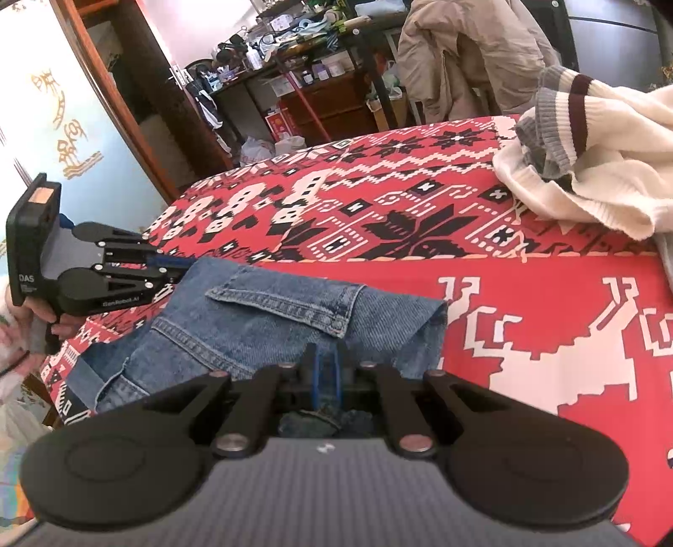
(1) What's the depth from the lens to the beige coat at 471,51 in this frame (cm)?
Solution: 67.3
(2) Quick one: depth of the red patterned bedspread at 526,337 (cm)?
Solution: 14.2
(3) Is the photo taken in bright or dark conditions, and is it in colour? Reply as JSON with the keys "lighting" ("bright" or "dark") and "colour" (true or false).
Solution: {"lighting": "bright", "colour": true}
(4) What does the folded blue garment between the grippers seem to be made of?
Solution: Denim
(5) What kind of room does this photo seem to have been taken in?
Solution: It seems to be a lived-in room in a home, with a cluttered desk in the background.
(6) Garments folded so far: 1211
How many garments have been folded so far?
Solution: 1211 garments
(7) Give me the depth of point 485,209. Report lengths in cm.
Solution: 23.0
